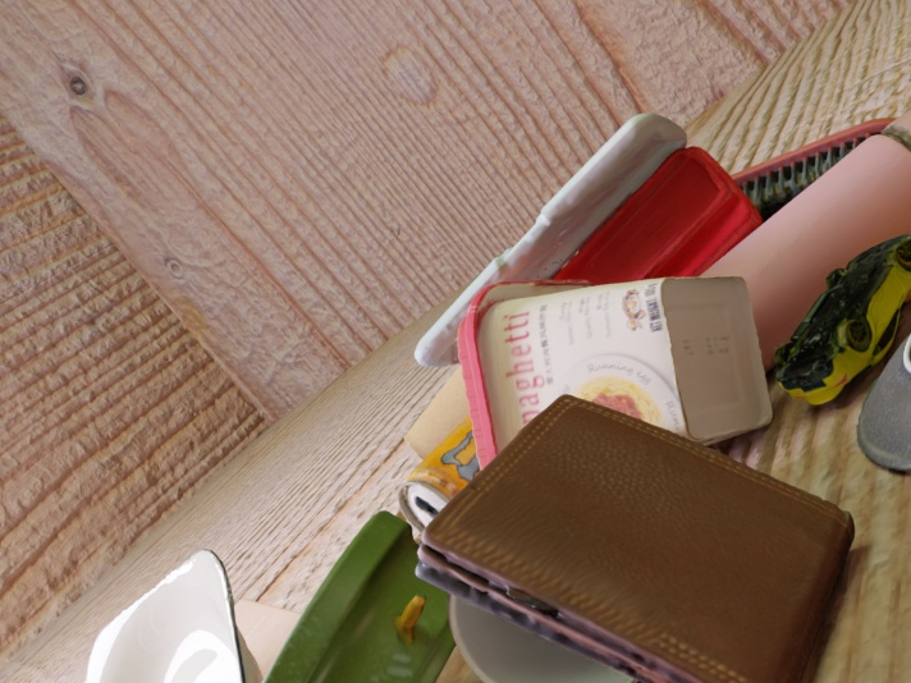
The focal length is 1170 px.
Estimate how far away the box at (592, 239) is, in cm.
67.9
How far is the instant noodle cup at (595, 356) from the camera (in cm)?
58.8
